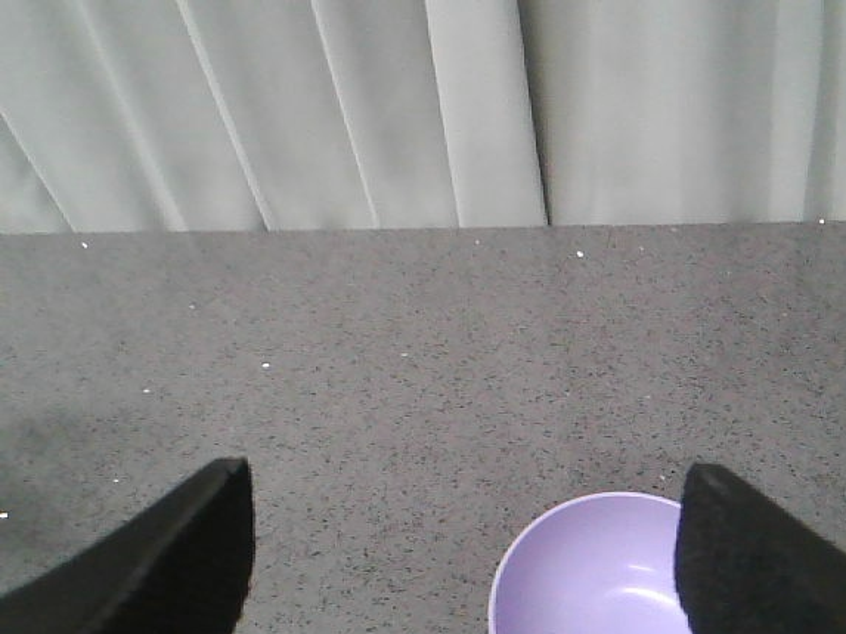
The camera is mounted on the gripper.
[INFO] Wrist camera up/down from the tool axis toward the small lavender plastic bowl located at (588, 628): down
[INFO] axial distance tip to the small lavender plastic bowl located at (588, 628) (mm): 209
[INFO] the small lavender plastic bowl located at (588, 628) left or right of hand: right
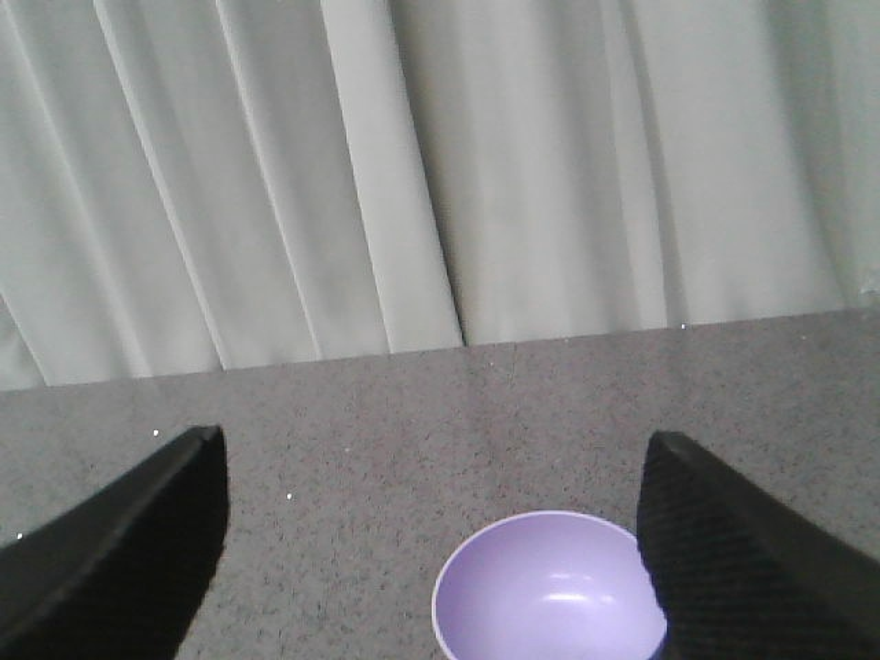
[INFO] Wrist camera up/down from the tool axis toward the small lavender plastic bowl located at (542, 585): down
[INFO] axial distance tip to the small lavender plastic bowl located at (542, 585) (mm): 240
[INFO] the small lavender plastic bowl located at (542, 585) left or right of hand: right
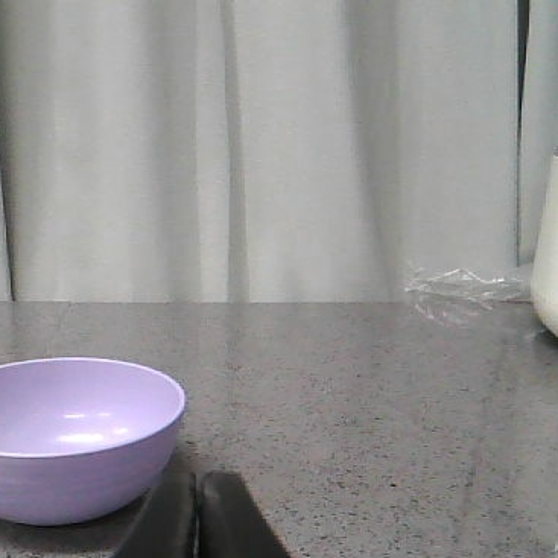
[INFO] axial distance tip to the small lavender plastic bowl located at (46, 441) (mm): 288
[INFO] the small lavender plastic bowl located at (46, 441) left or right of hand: left
